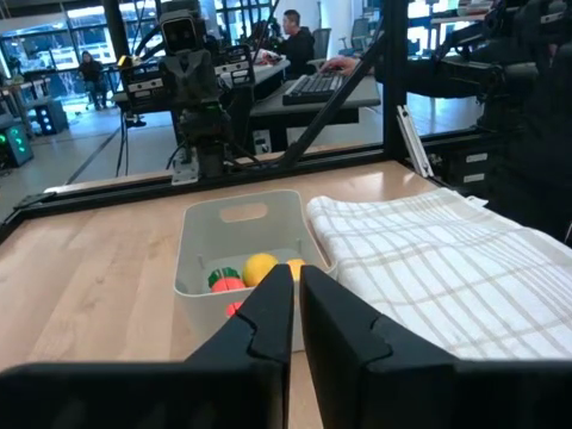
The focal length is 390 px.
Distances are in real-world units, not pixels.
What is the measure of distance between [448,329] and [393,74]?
0.521 m

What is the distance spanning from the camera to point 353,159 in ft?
2.548

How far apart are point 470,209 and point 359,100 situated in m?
0.539

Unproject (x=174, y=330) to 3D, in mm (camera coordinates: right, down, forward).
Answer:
(-115, 119, 388)

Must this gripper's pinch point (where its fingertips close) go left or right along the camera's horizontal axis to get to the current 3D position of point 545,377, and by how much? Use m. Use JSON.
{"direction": "right", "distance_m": 0.021}

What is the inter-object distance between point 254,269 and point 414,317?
0.539 feet

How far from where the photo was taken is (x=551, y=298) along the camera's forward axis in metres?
0.374

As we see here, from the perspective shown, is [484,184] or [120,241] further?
[484,184]

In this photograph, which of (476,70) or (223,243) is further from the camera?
(476,70)

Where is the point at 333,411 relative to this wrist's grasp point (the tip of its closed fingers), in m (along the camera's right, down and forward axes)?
(0.006, 0.019, -0.033)

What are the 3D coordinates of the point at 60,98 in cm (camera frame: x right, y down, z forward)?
(-272.8, -140.2, 447.8)

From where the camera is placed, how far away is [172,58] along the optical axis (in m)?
0.530

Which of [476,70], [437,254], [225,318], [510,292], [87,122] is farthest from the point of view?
[87,122]

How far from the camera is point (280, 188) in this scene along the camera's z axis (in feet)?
2.334

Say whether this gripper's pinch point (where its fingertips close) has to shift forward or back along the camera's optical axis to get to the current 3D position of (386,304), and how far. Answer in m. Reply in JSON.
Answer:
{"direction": "forward", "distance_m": 0.258}

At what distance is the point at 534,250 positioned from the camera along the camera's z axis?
16.99 inches

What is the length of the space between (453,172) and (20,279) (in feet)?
2.610

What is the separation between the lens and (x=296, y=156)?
29.91 inches

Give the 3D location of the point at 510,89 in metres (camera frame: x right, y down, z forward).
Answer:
(0.431, -0.240, 0.768)

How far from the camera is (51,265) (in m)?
0.531

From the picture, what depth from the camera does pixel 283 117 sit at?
3.480ft

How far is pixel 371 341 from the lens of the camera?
0.065 meters

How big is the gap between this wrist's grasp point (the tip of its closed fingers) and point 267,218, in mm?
379

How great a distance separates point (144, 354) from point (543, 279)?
1.312 ft

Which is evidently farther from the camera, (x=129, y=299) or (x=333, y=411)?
(x=129, y=299)

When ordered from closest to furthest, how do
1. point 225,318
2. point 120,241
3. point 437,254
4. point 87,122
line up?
point 225,318
point 437,254
point 120,241
point 87,122
